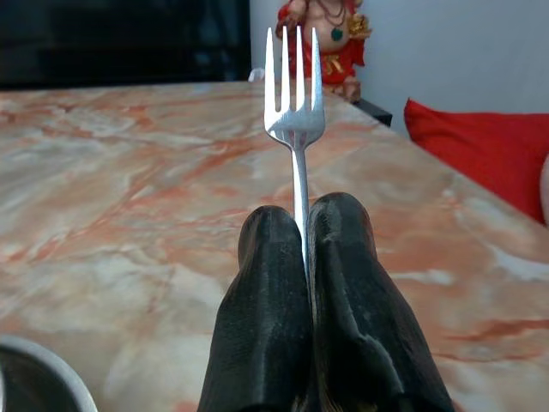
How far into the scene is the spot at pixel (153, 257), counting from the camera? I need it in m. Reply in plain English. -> The spot at pixel (153, 257) lies at roughly 0.263 metres from the camera.
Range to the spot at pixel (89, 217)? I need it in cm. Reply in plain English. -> From the lens, the spot at pixel (89, 217) is about 31.1 centimetres away.
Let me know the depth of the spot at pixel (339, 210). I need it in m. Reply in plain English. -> Measured from the camera, the spot at pixel (339, 210) is 0.091 metres away.
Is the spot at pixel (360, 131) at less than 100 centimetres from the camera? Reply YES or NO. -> YES.
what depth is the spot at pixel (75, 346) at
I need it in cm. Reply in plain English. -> Along the camera's viewing axis, the spot at pixel (75, 346) is 19.5 centimetres out.
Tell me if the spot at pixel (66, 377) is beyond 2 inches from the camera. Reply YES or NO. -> YES.
